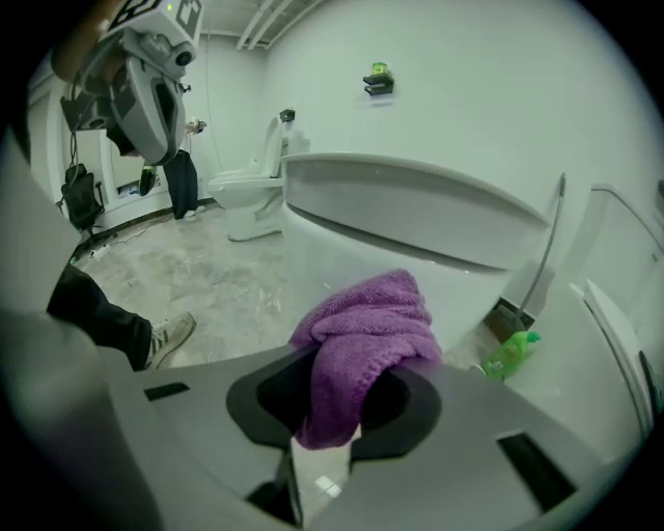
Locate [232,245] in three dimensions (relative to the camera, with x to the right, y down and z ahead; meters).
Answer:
(-0.698, -0.127, 0.958)

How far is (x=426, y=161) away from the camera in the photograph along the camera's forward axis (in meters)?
0.702

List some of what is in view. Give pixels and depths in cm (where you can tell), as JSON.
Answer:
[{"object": "cloth", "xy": [363, 342], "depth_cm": 8.3}, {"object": "green bottle", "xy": [510, 353]}, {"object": "bowl", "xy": [415, 264], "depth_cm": 10.6}]

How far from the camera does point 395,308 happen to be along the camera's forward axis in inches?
3.72

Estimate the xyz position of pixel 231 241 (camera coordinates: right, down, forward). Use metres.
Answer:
(-0.743, -0.164, 1.005)

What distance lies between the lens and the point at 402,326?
0.088 metres

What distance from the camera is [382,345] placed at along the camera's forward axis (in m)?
0.079

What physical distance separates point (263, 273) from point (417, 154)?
3.470 ft

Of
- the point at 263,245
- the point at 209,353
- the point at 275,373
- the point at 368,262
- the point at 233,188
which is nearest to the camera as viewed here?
the point at 275,373

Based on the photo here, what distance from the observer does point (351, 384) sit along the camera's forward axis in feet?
0.235

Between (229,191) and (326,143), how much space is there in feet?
2.912

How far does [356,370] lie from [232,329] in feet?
1.878

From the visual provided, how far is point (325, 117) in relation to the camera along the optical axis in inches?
41.10

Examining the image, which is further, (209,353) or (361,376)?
(209,353)

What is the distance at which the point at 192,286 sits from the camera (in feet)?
1.988

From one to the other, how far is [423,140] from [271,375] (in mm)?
1071

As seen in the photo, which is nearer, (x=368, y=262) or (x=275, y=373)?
(x=275, y=373)

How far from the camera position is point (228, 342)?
43.0 cm
